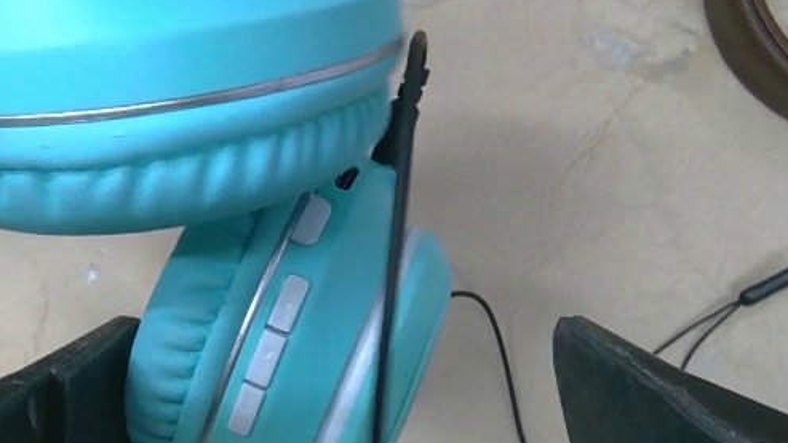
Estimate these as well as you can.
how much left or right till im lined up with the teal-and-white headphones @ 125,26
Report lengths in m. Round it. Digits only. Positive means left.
0.03
